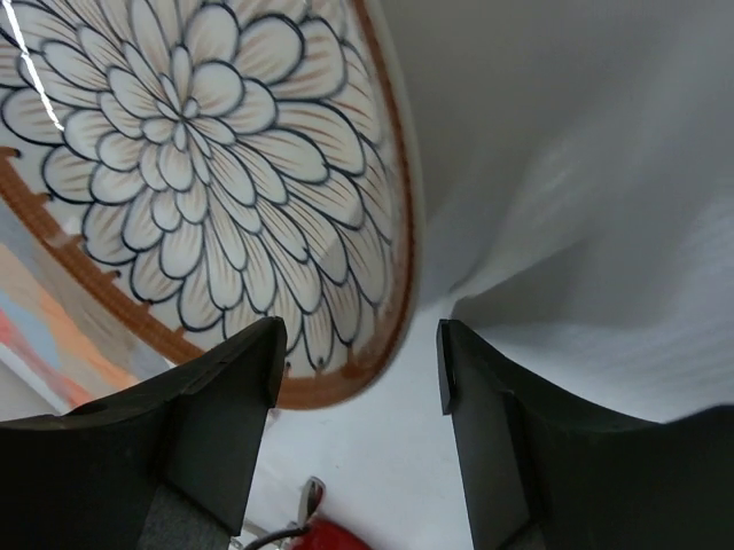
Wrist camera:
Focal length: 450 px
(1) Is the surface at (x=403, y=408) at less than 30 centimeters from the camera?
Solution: Yes.
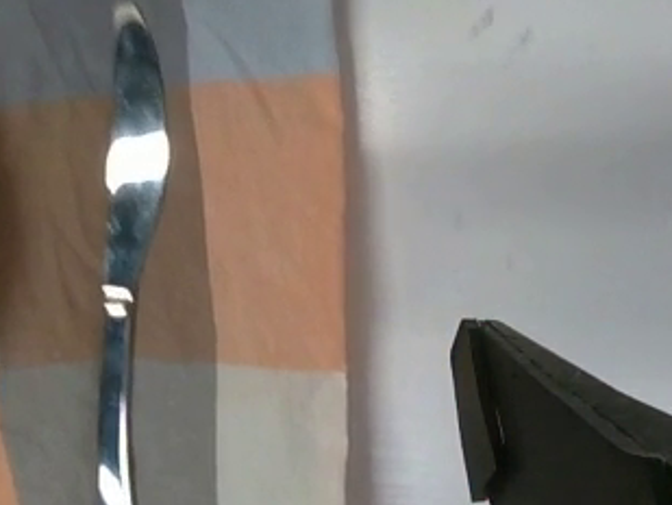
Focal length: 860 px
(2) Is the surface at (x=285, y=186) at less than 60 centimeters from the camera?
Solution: Yes.
